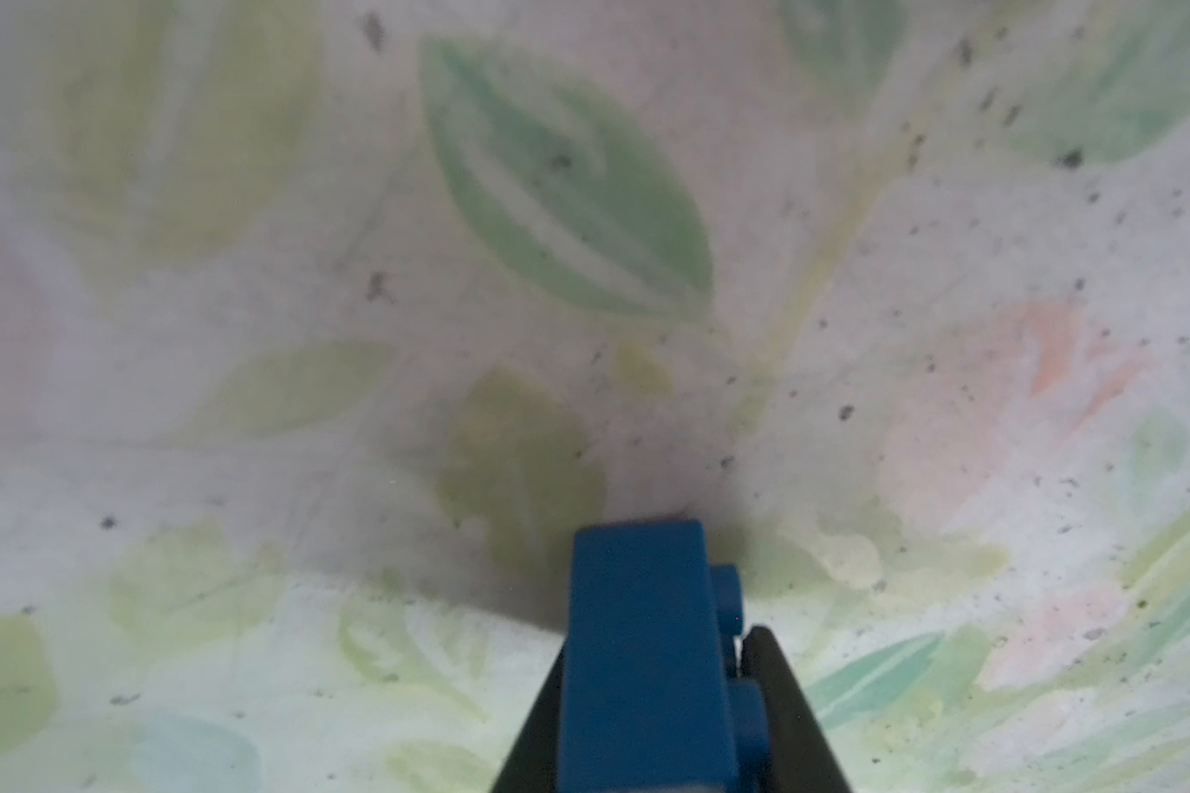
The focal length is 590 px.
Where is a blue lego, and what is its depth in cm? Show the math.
Position in the image: (665, 748)
Edges: (562, 696), (761, 696)
Apparent span = 761 - 562 = 199 px
Real span ≈ 2.4 cm
Depth = focal length × real span / apparent span = 590 × 2.4 / 199 = 7.1 cm
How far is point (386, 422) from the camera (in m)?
0.071
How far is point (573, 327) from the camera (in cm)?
6.9
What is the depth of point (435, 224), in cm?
6.0
